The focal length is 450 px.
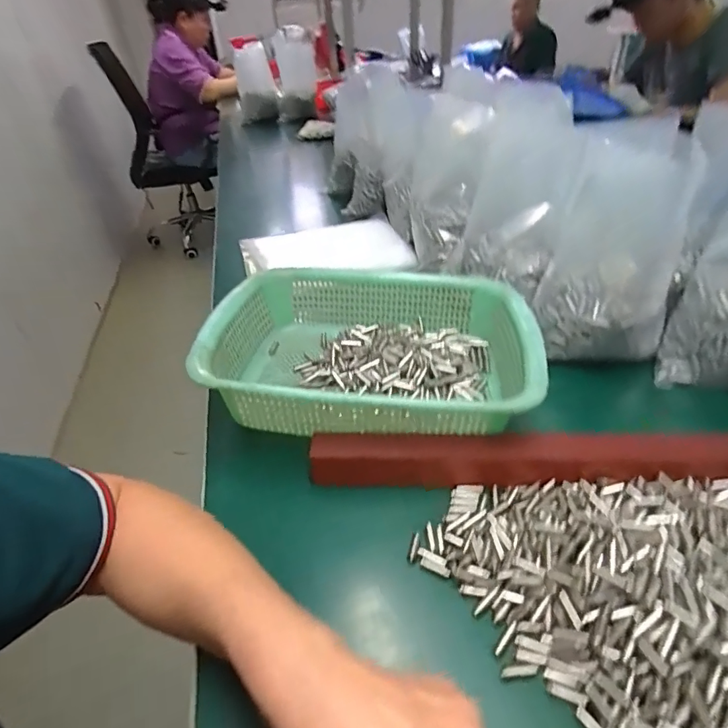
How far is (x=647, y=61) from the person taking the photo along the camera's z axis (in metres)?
1.219

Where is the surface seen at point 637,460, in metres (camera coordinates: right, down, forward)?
(0.210, 0.074, 0.341)

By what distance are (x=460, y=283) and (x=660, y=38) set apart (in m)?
1.243

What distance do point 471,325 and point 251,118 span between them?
1.418m

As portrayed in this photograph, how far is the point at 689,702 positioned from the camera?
0.224 metres

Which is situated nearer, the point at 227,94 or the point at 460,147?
the point at 460,147

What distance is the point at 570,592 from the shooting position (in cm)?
27.7

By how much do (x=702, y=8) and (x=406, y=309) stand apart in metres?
1.309

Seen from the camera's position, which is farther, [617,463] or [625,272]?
[625,272]

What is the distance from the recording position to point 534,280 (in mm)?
517

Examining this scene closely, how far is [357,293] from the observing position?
1.705 feet

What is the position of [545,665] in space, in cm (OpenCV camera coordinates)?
(10.7, 17.6, 26.4)

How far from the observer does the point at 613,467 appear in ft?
1.137

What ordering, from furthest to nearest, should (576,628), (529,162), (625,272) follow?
(529,162) > (625,272) > (576,628)

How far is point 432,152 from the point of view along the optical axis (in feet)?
2.252

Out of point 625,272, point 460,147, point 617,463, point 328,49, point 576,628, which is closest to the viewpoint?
point 576,628

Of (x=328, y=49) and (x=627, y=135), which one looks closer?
(x=627, y=135)

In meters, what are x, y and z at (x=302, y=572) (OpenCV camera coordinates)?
(-0.048, 0.164, 0.358)

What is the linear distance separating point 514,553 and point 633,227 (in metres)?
0.330

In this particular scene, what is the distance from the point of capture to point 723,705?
0.712 feet

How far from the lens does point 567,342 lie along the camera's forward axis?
1.522 feet

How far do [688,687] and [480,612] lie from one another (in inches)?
4.32

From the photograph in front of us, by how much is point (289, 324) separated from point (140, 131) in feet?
7.116
